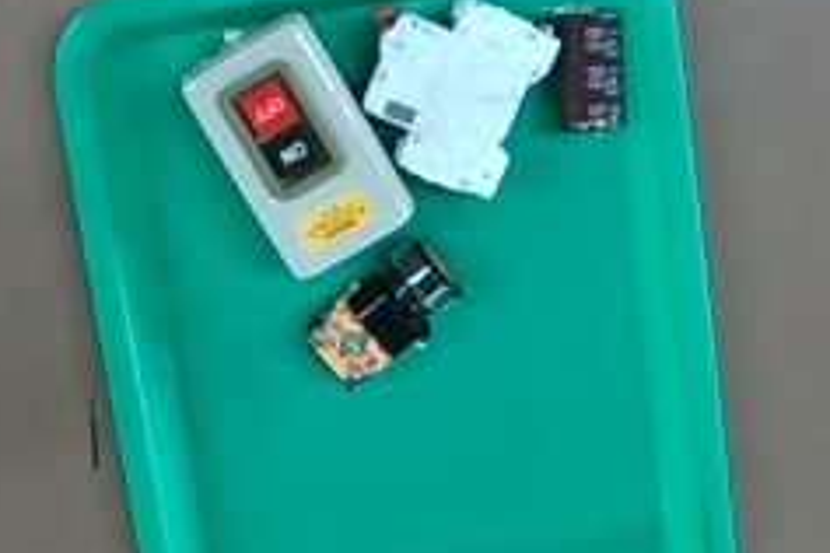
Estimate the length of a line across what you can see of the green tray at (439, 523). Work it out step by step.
True size ~ 26.2 cm
Opposite edges: (107, 363), (706, 274)
Size in pixels = sqrt((706 - 107)**2 + (363 - 274)**2) = 606 px
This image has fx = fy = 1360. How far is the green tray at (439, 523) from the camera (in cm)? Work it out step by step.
Distance = focal length * true size / size in pixels = 1360 * 26.2 / 606 = 58.8 cm
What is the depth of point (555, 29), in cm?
56.8
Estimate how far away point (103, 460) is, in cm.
62.0
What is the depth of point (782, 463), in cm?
61.8
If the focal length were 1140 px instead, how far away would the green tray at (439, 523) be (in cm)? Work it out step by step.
Distance = focal length * true size / size in pixels = 1140 * 26.2 / 606 = 49.3 cm
